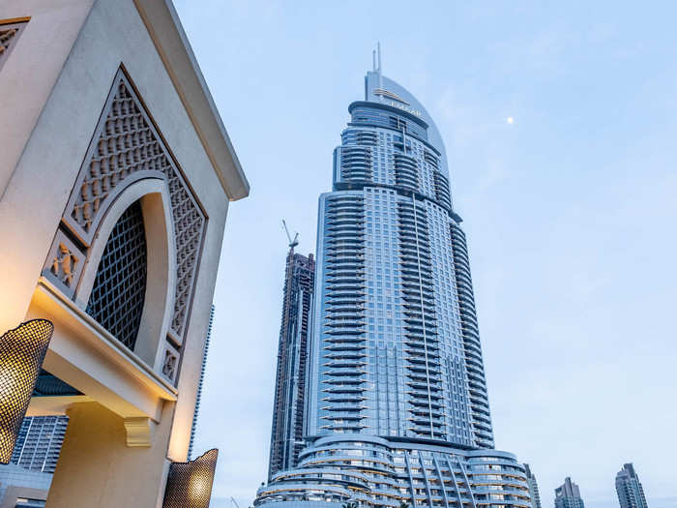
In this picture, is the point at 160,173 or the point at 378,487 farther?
the point at 378,487

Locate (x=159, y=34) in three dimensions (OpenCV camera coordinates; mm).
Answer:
(-2373, -2904, 6539)

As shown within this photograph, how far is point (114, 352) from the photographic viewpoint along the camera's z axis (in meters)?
5.47

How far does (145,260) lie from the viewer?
7016 mm

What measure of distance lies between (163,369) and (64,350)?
1.97 meters

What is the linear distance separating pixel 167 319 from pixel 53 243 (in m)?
2.52

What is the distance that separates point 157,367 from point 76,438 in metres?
1.75

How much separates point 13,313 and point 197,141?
4588 millimetres

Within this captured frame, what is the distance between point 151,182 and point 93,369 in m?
2.46

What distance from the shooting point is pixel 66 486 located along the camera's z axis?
6633mm

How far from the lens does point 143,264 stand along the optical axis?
7000 millimetres

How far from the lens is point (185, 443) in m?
6.88

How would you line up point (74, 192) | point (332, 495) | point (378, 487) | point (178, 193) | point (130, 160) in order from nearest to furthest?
point (74, 192), point (130, 160), point (178, 193), point (332, 495), point (378, 487)

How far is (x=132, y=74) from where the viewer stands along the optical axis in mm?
6023

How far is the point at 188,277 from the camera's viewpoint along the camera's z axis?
24.9 ft

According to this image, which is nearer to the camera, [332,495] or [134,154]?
[134,154]

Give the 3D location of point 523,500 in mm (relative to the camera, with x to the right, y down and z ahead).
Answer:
(27518, 36643, 73438)

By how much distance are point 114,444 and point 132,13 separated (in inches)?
219

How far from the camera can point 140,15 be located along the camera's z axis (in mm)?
6215

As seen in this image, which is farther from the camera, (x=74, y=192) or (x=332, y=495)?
(x=332, y=495)

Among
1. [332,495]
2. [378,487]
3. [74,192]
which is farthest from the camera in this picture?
[378,487]

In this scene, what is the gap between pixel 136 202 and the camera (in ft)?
22.3

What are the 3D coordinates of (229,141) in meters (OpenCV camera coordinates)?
(-1.85, -1.91, 8.42)
